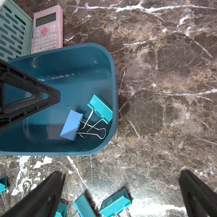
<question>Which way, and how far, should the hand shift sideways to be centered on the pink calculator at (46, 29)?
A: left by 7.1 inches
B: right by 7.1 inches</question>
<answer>A</answer>
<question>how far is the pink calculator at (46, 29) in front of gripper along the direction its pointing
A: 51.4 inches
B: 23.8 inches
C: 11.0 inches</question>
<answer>C</answer>
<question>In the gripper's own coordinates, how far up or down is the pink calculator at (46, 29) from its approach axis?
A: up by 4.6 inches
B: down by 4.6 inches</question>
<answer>A</answer>
